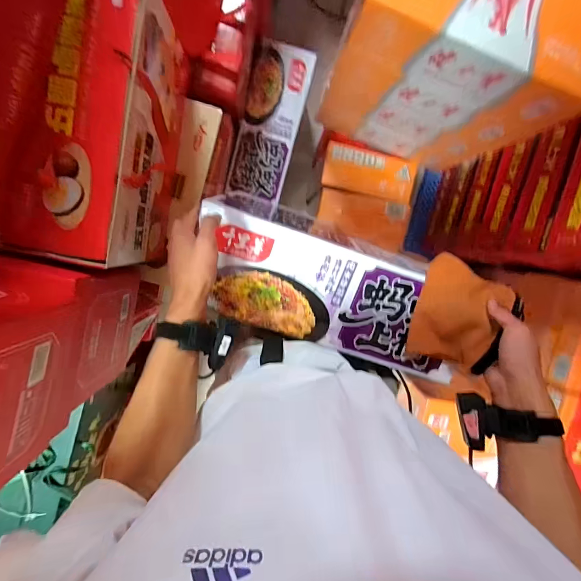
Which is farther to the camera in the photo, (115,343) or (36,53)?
(115,343)

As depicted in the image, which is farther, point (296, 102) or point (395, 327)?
point (296, 102)

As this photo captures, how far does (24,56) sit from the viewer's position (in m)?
0.42

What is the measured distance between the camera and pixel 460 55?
0.52 meters

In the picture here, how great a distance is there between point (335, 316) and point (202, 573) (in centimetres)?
40.2

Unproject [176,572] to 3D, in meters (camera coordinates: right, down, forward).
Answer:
(-0.066, 0.163, 0.195)

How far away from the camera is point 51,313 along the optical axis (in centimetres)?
39.2

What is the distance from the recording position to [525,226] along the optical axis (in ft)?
2.86

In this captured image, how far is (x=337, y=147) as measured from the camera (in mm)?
981

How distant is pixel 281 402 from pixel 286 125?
901 millimetres

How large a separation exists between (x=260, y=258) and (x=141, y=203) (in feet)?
0.80

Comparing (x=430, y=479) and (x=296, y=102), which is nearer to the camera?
(x=430, y=479)

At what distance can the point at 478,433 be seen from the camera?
1.426 ft

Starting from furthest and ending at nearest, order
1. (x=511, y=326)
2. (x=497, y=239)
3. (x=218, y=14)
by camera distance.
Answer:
(x=497, y=239)
(x=218, y=14)
(x=511, y=326)

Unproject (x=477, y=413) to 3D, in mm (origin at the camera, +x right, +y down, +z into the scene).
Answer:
(242, 159, 438)

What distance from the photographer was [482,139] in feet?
2.44

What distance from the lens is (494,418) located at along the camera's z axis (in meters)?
0.43

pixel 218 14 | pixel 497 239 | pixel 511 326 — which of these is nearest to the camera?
pixel 511 326

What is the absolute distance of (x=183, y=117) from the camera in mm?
715

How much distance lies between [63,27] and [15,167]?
199 millimetres

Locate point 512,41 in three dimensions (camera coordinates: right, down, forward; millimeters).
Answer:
(329, -369, 499)

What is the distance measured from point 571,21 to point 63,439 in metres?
1.21

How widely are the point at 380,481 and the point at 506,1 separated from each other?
66.4 centimetres
